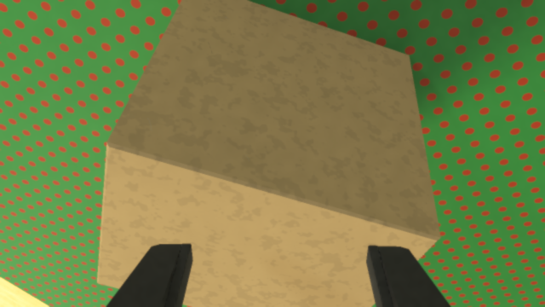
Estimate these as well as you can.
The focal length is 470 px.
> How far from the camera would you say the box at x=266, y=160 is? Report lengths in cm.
13.6 cm
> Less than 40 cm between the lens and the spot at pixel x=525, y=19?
Yes
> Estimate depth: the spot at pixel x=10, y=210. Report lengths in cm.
32.1 cm
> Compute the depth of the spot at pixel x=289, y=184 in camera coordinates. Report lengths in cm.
13.2 cm
